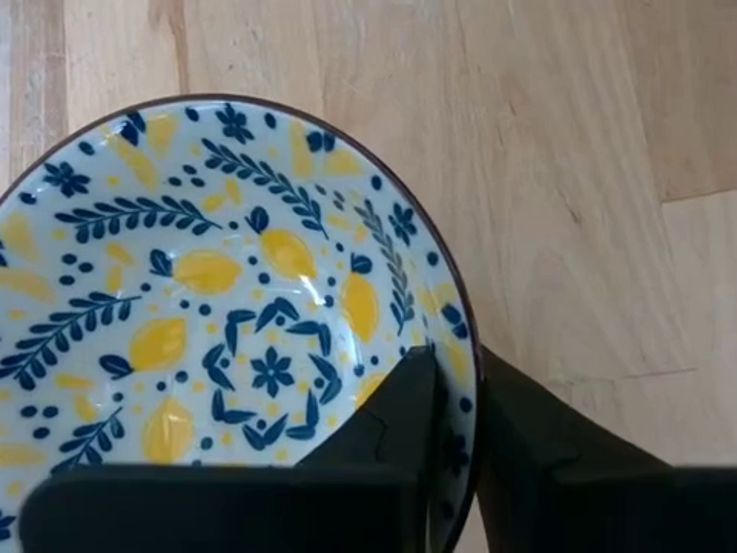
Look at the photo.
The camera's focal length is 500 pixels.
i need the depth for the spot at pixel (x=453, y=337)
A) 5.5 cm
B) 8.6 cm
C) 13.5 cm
B) 8.6 cm
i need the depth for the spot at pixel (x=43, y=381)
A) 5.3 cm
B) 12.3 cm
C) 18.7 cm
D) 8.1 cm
B) 12.3 cm
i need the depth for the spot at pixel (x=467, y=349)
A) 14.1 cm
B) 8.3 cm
B) 8.3 cm
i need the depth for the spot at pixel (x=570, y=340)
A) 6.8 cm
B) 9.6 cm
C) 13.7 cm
C) 13.7 cm
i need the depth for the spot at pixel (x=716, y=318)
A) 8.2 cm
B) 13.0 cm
B) 13.0 cm
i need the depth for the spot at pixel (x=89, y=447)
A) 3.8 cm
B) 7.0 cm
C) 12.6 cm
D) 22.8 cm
C) 12.6 cm
